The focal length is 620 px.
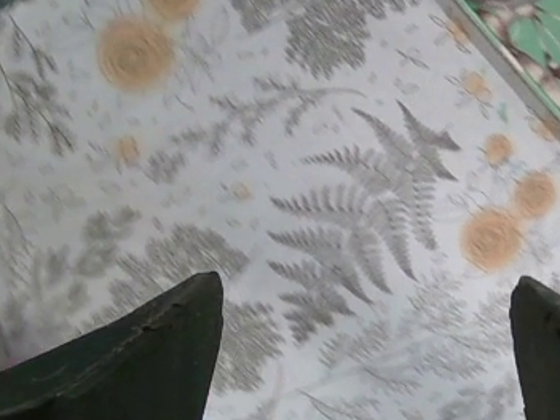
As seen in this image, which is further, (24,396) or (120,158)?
(120,158)

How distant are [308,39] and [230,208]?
10.8 cm

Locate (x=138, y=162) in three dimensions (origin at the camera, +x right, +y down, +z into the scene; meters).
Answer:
(-0.077, -0.027, 0.360)

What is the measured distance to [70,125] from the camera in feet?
1.165

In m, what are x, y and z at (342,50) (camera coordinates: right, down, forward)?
(0.037, -0.094, 0.364)

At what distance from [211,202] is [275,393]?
121 millimetres

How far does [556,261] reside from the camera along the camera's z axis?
387mm

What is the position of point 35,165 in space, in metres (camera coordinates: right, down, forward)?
(-0.130, -0.024, 0.355)

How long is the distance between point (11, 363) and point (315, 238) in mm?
180

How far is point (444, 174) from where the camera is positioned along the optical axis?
1.232ft

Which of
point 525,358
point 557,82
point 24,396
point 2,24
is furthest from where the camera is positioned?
point 557,82

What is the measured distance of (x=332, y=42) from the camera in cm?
36.3

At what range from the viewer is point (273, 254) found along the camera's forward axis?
0.371 metres

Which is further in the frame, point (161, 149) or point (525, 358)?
point (161, 149)

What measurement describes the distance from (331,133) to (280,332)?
12.2cm

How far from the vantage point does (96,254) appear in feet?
1.188

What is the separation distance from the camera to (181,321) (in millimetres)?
121

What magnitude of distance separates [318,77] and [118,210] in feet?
0.443

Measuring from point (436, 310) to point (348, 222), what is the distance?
0.080 metres

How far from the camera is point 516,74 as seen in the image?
0.373 m

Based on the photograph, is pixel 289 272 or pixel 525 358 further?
pixel 289 272

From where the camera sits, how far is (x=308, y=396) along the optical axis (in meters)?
0.380

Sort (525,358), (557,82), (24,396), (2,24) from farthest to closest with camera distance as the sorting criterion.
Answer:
(557,82), (2,24), (525,358), (24,396)
